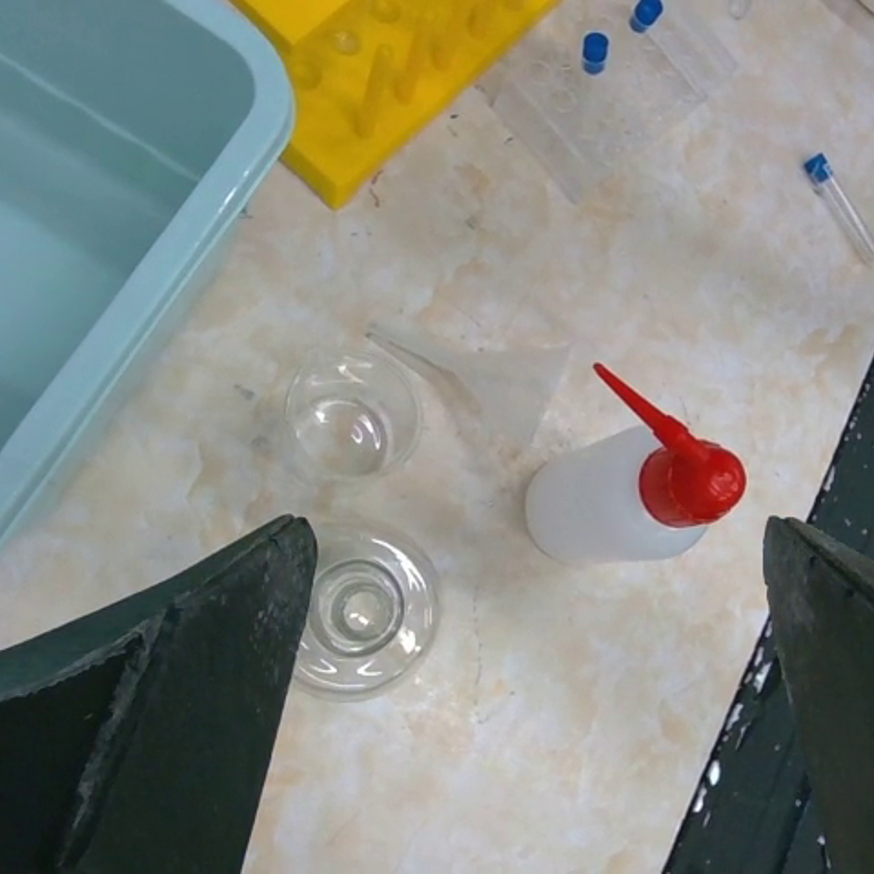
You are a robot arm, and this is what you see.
Prompt: How much approach distance remains between the fingertips and the squeeze bottle at pixel (627, 499)?
A: 55 millimetres
B: 28 millimetres
C: 14 millimetres
D: 106 millimetres
Response: D

Prompt: With a tolerance of 40 millimetres, is the gripper pointed at the yellow holed rack at pixel (385, 55)?
A: No
B: Yes
Response: A

Prompt: Camera-to-teal bin at pixel (15, 150) range?
A: 1449 millimetres
B: 364 millimetres
C: 726 millimetres
D: 182 millimetres
Response: B

Prompt: fingertips to the yellow holed rack at pixel (385, 55), forward component along the approach axis only?
A: 463 millimetres
B: 274 millimetres
Response: B

Prompt: What left-right shift would put the TCP in line with the teal bin at pixel (15, 150)?
A: 244 millimetres left
B: 244 millimetres right
Response: A

Prompt: What's the left-right separation from the fingertips to the squeeze bottle at pixel (627, 499)?
A: 37 millimetres right
B: 37 millimetres left
Response: A

